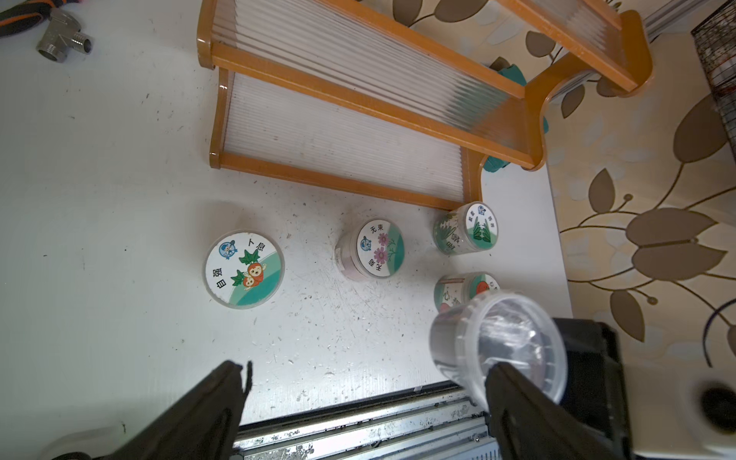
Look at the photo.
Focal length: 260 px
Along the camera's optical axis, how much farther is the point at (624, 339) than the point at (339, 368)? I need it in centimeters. 23.5
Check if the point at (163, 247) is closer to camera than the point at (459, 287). Yes.
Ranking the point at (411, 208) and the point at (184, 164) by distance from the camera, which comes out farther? point at (411, 208)
